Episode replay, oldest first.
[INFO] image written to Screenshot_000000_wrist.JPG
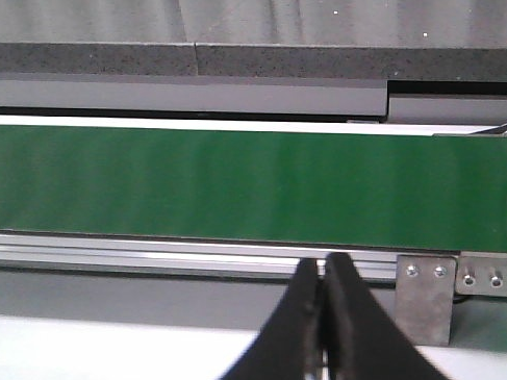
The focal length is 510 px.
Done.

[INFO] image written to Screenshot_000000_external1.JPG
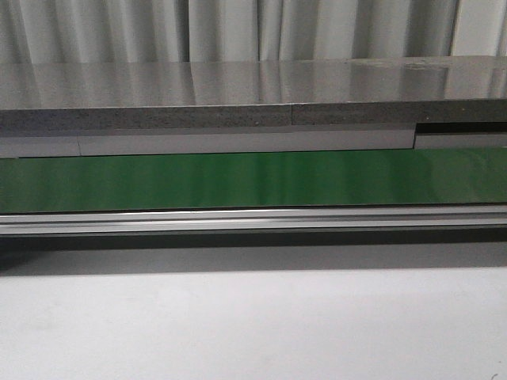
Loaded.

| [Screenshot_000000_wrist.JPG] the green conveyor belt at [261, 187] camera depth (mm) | 353 |
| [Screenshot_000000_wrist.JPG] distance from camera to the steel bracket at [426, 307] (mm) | 306 |
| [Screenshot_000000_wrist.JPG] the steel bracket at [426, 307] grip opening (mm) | 33 |
